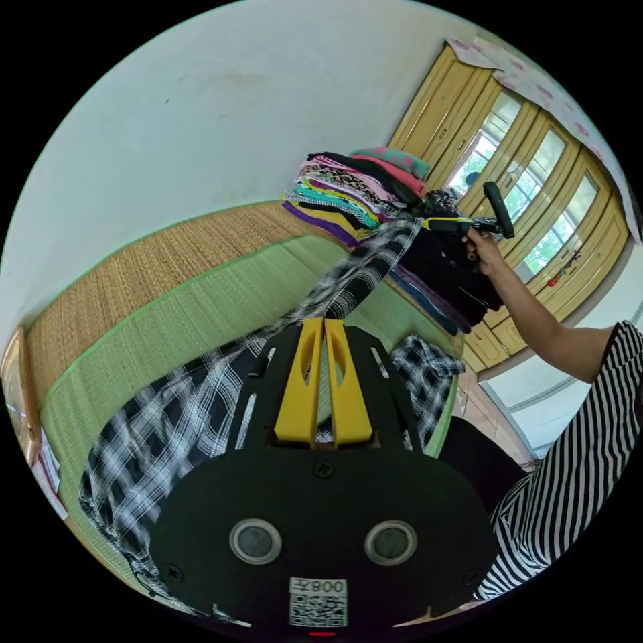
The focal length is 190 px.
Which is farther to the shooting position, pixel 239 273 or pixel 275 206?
pixel 275 206

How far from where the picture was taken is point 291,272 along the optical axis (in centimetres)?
46.9

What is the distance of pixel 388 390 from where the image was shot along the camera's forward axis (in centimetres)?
7.7

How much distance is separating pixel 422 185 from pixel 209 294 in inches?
41.24

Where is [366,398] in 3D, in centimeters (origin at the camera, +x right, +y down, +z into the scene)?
(1.7, 3.0, 7.4)

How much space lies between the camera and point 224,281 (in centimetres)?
38.6

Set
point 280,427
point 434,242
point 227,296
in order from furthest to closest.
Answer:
1. point 434,242
2. point 227,296
3. point 280,427

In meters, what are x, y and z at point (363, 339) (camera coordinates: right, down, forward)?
(0.021, 0.007, 0.103)

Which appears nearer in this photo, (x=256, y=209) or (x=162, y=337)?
(x=162, y=337)

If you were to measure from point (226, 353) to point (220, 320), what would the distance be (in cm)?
7.4

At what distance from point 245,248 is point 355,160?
18.89 inches

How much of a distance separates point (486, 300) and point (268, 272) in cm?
65.4

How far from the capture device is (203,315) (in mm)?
328

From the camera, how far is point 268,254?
0.478 metres

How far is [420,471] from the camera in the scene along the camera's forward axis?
0.145 feet

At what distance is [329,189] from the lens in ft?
1.787

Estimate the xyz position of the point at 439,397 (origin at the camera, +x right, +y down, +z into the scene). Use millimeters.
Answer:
(280, 174, 397)

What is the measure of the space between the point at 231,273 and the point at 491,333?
1.712 m

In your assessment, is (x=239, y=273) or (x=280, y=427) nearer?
(x=280, y=427)

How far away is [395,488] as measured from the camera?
41 mm

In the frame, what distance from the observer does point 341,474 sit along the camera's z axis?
0.046 m

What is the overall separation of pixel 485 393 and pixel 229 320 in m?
2.159

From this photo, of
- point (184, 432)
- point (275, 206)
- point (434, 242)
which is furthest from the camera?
point (275, 206)
